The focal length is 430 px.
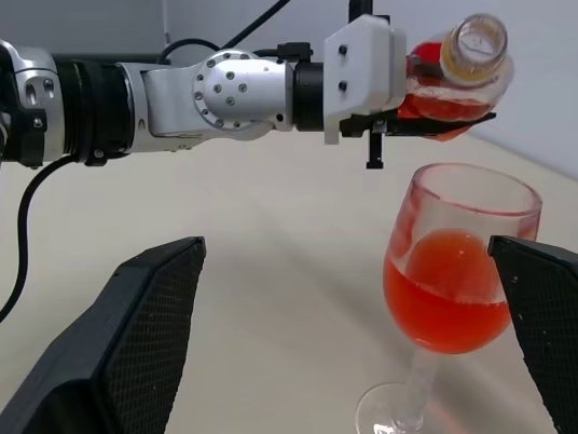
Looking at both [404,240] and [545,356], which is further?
[404,240]

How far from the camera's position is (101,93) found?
26.1cm

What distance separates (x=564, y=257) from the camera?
78mm

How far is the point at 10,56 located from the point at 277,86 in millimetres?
150

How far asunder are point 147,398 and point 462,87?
0.720ft

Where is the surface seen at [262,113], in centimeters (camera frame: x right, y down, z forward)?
(-1.7, -6.8, 28.0)

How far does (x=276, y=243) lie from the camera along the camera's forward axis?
476 mm

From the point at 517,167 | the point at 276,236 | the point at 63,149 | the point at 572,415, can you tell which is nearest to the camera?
the point at 572,415

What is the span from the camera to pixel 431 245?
0.19m

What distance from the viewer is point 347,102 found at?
240 mm

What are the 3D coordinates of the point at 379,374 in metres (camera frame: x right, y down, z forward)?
(0.068, 0.119, 0.323)

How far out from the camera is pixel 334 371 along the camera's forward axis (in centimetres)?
32.4

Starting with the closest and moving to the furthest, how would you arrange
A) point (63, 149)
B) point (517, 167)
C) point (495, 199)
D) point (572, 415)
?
point (572, 415)
point (495, 199)
point (63, 149)
point (517, 167)

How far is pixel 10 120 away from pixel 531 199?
274 mm

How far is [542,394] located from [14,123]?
0.27m

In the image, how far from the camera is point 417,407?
0.861ft

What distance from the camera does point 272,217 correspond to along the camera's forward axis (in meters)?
0.53

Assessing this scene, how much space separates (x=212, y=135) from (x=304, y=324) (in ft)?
0.58

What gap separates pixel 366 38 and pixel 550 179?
0.58m

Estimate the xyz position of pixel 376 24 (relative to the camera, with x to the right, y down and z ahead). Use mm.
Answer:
(46, -101, 218)

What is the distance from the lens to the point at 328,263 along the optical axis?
17.55 inches

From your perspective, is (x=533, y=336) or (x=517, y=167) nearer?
(x=533, y=336)

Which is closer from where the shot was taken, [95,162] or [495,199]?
[495,199]
